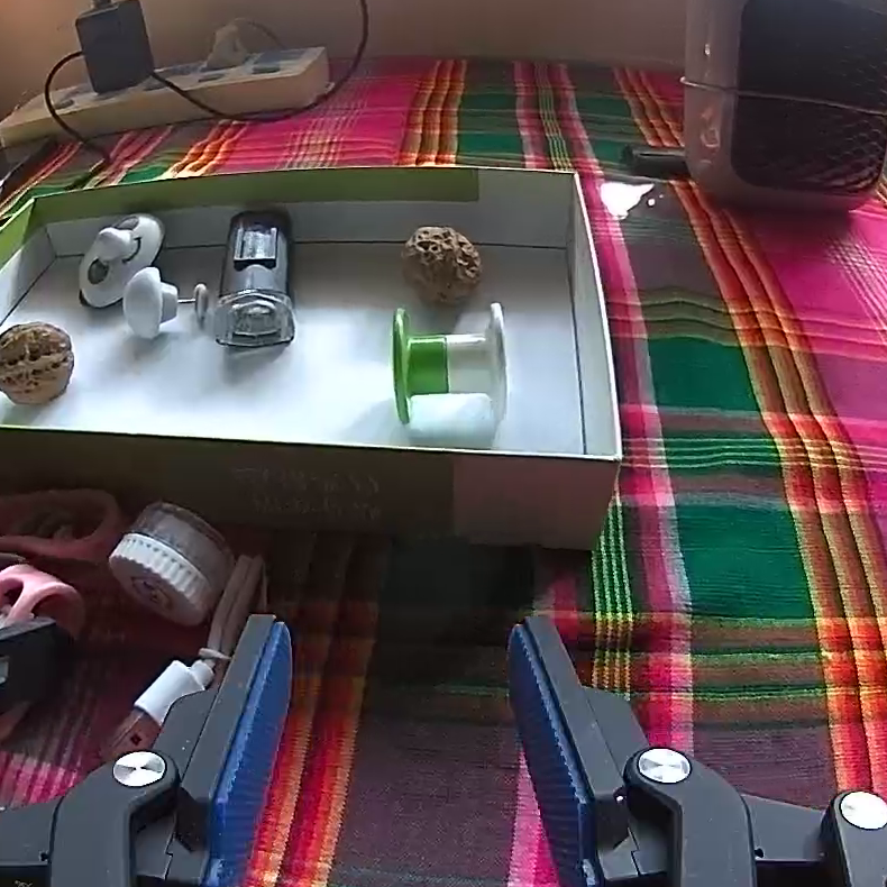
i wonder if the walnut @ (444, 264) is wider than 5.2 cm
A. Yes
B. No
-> B. No
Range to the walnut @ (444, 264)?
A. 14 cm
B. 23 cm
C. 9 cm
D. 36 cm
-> B. 23 cm
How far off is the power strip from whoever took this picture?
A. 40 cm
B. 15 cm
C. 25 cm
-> A. 40 cm
